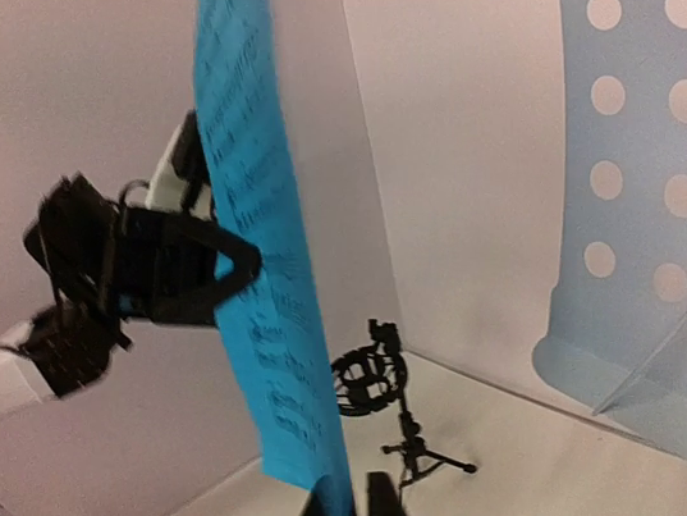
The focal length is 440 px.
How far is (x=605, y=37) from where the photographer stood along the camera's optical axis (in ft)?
0.55

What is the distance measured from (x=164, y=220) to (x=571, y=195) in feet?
0.74

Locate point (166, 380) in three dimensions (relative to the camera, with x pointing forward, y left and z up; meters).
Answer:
(0.630, 0.276, -0.189)

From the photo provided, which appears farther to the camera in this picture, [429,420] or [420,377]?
[420,377]

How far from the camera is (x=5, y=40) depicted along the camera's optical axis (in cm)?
40.0

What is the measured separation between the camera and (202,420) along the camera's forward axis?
26.81 inches

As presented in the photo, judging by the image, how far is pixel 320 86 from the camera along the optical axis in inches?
28.68

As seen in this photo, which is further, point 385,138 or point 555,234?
point 385,138

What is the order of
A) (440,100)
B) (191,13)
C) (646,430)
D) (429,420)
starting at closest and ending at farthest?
(646,430), (191,13), (440,100), (429,420)

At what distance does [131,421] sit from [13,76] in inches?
20.68

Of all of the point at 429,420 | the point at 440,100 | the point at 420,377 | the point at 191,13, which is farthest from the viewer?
the point at 420,377

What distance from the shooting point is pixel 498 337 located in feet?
2.56

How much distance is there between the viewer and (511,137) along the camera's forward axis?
606 mm

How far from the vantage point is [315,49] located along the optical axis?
707 millimetres

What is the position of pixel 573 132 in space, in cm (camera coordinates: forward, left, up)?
(20.1, -11.9, 6.6)

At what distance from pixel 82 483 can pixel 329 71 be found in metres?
0.81

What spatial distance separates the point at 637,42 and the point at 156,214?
26.6 centimetres

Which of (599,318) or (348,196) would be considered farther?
(348,196)

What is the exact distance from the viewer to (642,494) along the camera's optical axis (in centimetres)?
49.1

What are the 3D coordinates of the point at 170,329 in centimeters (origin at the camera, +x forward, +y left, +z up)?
(62.2, 26.0, -10.6)

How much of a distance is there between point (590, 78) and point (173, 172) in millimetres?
245

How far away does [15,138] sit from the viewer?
441 millimetres

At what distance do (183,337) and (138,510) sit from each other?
33.5cm
